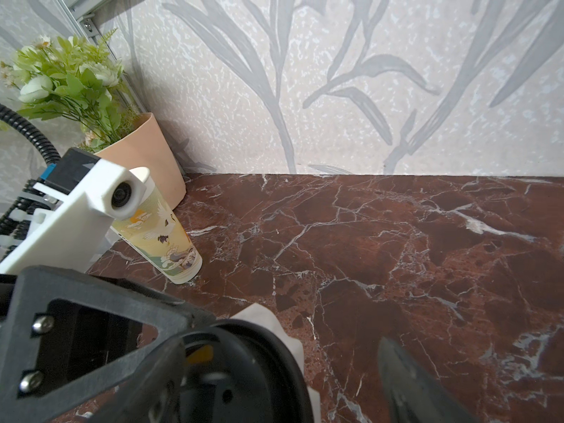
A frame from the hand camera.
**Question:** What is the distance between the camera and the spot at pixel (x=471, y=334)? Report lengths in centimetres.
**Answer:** 23.3 centimetres

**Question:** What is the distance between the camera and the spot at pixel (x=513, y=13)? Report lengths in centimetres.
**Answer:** 28.0 centimetres

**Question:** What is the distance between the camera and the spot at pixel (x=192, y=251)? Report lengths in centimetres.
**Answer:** 39.1 centimetres

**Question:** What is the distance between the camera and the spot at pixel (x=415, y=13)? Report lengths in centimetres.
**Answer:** 31.1 centimetres

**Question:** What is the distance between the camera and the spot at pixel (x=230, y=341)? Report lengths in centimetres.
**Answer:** 9.4 centimetres

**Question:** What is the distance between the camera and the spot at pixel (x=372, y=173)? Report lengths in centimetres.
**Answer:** 47.4 centimetres

